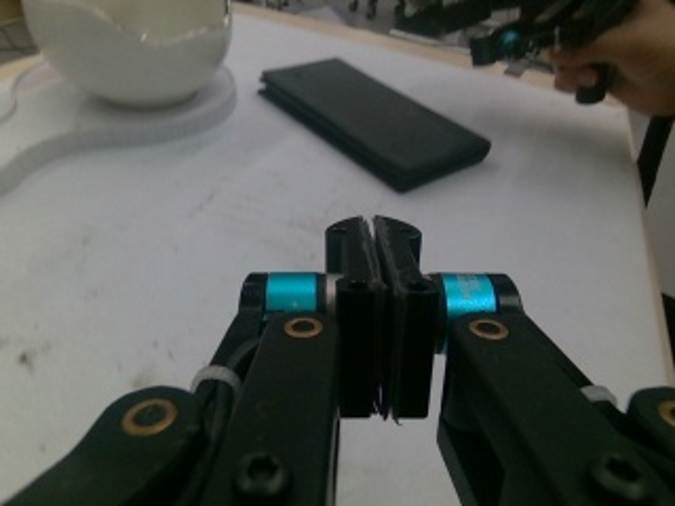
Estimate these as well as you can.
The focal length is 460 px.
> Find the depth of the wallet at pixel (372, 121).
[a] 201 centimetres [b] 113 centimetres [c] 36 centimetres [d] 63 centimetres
c
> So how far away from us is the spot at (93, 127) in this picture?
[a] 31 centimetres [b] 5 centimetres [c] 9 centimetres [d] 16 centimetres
a
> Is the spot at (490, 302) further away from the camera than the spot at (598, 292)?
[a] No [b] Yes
a
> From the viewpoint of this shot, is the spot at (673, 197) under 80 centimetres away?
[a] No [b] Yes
a
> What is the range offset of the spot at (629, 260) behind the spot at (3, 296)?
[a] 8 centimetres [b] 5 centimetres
a
